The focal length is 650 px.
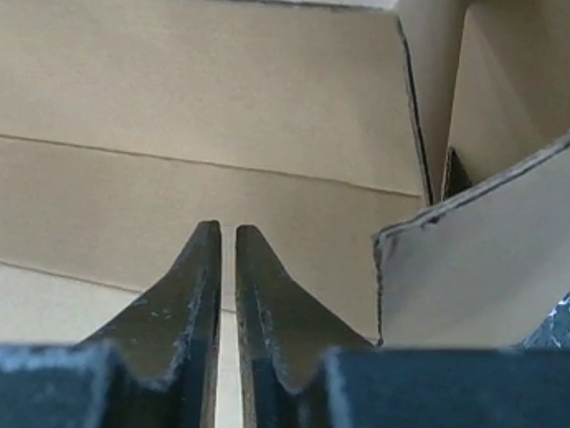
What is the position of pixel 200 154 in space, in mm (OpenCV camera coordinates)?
(-35, -25, 267)

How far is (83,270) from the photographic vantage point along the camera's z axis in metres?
0.290

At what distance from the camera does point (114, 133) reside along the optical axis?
0.265 meters

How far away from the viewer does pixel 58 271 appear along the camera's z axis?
293mm

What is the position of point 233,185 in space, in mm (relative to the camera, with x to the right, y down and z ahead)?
(-22, -12, 275)

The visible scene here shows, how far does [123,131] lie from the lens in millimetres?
261

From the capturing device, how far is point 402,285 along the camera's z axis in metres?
0.096

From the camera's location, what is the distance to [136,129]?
0.256 meters

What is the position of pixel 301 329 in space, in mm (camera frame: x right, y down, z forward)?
(2, 15, 89)

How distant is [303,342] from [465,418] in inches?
2.00

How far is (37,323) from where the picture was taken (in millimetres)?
294

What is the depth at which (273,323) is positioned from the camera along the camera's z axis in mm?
90

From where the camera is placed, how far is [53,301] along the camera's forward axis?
293 millimetres
